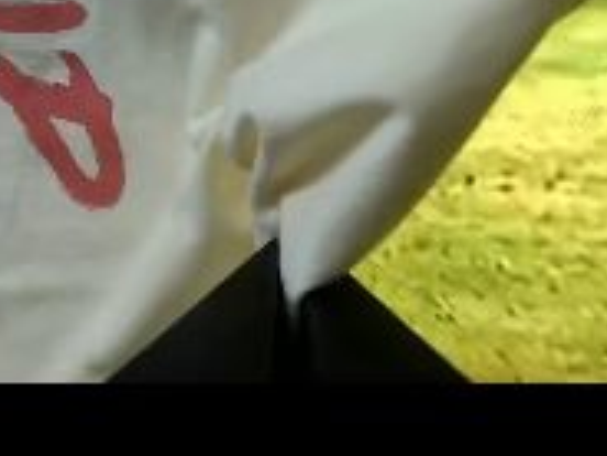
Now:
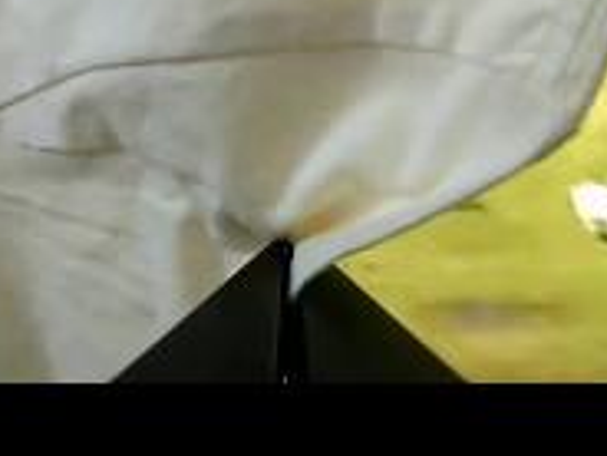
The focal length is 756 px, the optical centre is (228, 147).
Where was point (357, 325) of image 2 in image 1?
on the gripper
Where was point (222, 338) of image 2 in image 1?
on the gripper
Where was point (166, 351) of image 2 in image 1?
on the gripper
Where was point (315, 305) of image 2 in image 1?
on the gripper
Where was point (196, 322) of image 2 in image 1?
on the gripper
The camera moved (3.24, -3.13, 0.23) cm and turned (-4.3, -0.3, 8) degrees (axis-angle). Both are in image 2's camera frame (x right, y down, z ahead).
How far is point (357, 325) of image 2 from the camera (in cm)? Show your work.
In image 1: it moves with the camera, so can't triangulate
Depth by eye ≈ 12.0 cm
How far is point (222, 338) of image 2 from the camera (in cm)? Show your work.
In image 1: it moves with the camera, so can't triangulate
Depth by eye ≈ 11.6 cm
